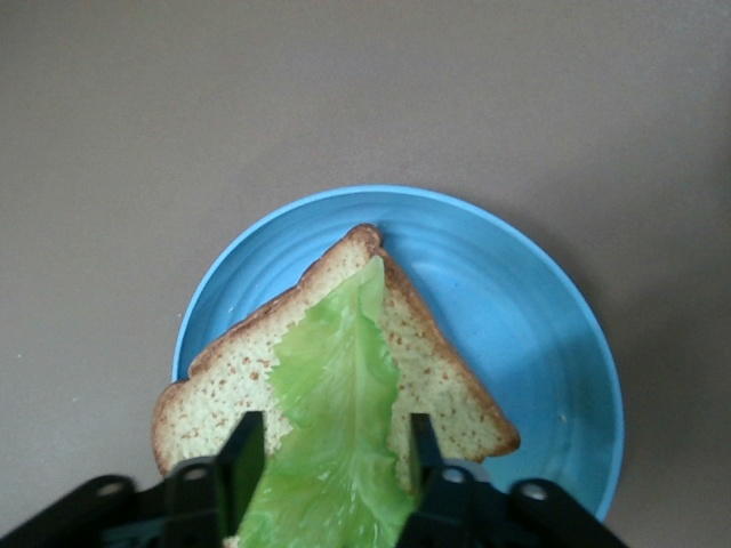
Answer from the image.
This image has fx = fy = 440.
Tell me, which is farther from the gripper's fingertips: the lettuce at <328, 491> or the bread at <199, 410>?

The bread.

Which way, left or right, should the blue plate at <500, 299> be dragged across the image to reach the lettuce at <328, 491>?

Left.

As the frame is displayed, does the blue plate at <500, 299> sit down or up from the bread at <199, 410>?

Up.

